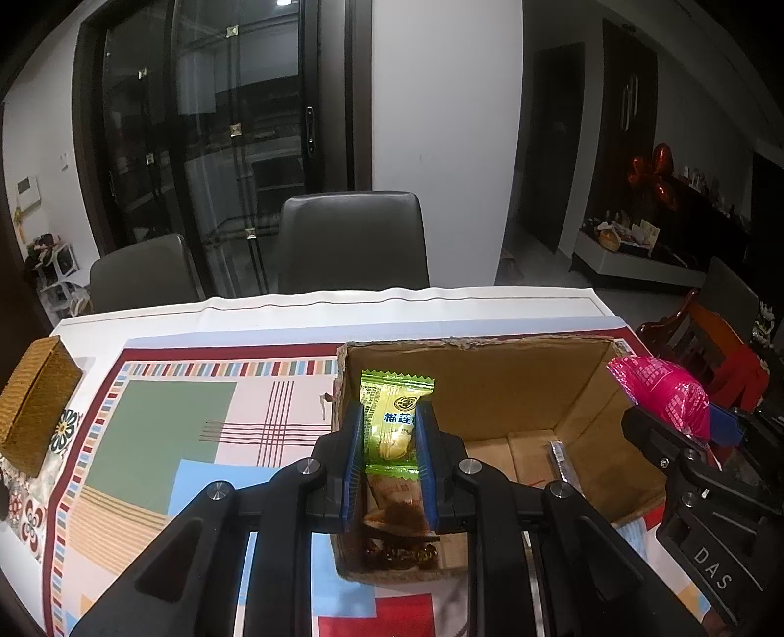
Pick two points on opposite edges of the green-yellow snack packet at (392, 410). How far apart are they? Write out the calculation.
True size ≈ 4.4 cm
Opposite edges: (384, 475), (398, 373)
Apparent size = √((398 - 384)² + (475 - 373)²) = 103 px
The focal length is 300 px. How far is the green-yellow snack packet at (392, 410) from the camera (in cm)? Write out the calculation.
Distance = focal length × true size / apparent size = 300 × 4.4 / 103 = 12.8 cm
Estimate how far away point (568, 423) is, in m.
0.28
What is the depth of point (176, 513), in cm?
21.9
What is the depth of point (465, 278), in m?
1.41
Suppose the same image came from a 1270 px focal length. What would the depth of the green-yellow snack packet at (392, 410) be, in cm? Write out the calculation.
Distance = focal length × true size / apparent size = 1270 × 4.4 / 103 = 54.3 cm
